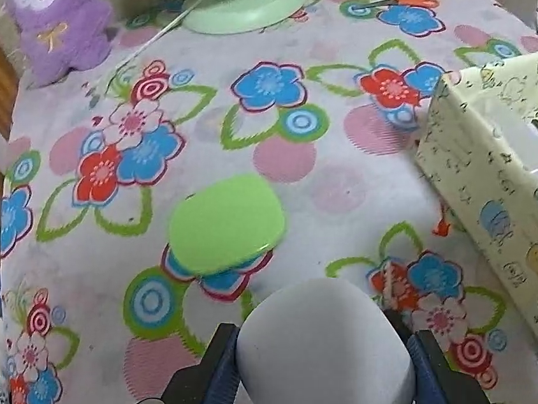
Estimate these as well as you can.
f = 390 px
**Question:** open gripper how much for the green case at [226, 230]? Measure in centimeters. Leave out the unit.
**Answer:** 9.4

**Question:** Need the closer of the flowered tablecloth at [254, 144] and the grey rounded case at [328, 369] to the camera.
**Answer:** grey rounded case

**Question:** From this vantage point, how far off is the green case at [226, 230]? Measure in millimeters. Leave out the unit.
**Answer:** 294

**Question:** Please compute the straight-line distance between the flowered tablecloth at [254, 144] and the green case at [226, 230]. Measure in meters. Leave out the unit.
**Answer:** 0.092

